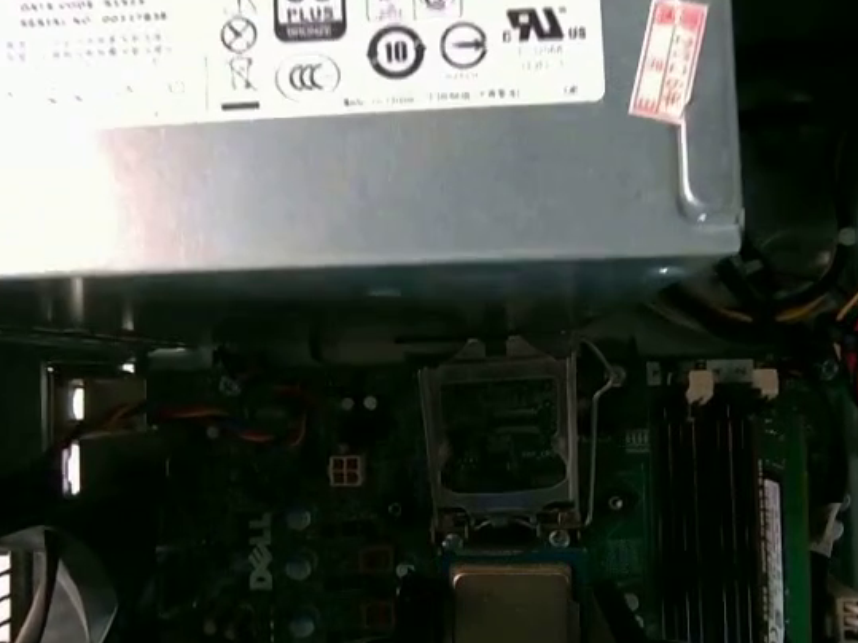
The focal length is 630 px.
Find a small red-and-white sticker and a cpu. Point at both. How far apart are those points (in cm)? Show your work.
Small red-and-white sticker: at (672, 61), depth ≈ 7.5 cm
Cpu: at (510, 624), depth ≈ 15.0 cm
Offset in the image plane ≈ 10.1 cm
Depth offset = 15.0 - 7.5 = 7.5 cm
Straight-line distance = √(offset in the image plane² + depth offset²) = √(10.1² + 7.5²) = 12.6 cm
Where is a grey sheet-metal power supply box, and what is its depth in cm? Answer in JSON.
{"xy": [352, 188], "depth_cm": 7.5}
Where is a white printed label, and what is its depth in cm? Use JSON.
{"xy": [288, 31], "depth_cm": 7.6}
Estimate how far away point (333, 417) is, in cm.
21.4
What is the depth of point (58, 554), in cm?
14.1
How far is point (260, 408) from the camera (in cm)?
21.4
